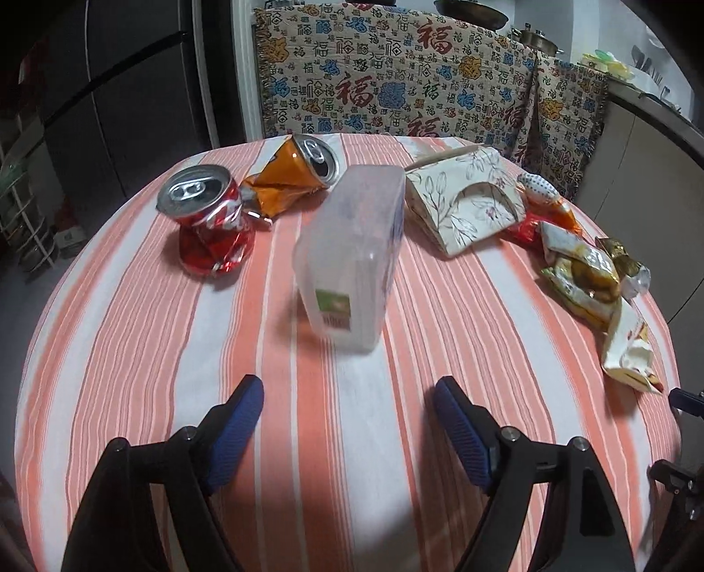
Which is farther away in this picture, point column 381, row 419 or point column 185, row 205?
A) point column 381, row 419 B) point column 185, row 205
B
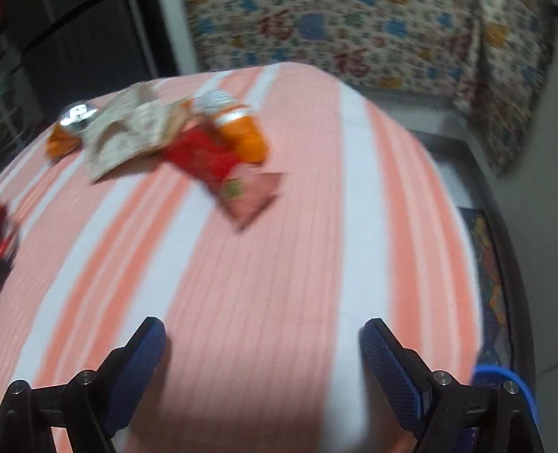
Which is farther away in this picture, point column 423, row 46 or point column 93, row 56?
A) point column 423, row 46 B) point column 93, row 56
B
